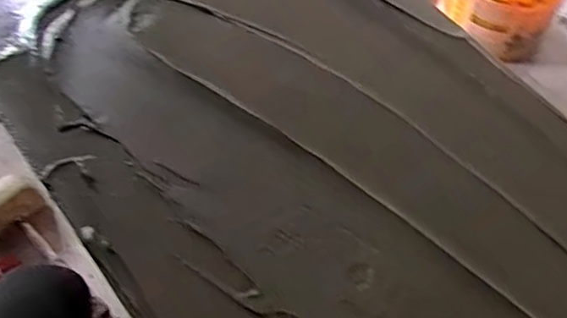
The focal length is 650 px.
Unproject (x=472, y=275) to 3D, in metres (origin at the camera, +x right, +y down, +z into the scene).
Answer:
(0.185, 0.114, 0.625)

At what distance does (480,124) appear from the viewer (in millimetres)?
669

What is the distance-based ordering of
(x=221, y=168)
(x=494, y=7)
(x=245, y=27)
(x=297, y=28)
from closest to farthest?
(x=221, y=168)
(x=245, y=27)
(x=297, y=28)
(x=494, y=7)

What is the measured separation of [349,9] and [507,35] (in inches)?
17.53

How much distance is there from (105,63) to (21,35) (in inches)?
3.84

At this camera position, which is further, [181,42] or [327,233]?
[181,42]

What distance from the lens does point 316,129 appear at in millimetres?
757

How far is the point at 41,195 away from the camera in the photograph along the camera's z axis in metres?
0.94

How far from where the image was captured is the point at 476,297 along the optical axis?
2.075 feet

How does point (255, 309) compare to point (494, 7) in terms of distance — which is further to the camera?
point (494, 7)

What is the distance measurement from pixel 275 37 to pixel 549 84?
26.37 inches

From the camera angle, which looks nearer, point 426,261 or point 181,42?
point 426,261

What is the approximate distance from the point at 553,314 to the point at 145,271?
419 millimetres

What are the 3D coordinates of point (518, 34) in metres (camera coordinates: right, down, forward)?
(0.410, -0.218, 1.108)

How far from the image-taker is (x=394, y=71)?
0.81 meters

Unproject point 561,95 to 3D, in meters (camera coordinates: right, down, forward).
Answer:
(0.510, -0.117, 1.160)

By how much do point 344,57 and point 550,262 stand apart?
36.3 centimetres

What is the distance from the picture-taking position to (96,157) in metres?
0.65

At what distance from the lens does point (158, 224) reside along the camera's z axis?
61.2 centimetres

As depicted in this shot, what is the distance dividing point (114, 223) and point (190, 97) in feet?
0.52

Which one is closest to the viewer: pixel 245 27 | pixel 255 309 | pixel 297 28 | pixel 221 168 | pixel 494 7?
pixel 255 309

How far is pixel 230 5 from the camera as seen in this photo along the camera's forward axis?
856 millimetres

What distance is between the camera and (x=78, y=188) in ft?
2.08
